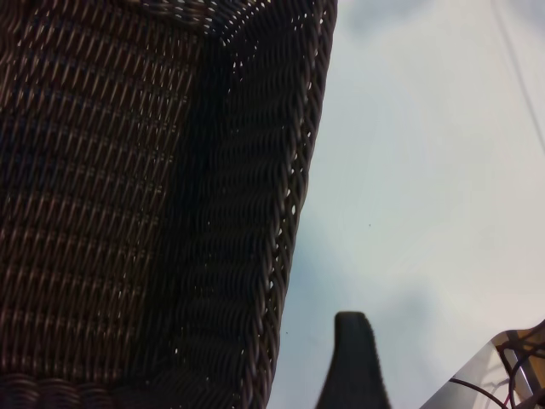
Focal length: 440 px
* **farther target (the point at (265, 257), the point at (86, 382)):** The point at (86, 382).
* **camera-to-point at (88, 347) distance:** 9.5 in.
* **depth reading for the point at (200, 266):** 10.2 in.
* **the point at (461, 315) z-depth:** 15.6 in.
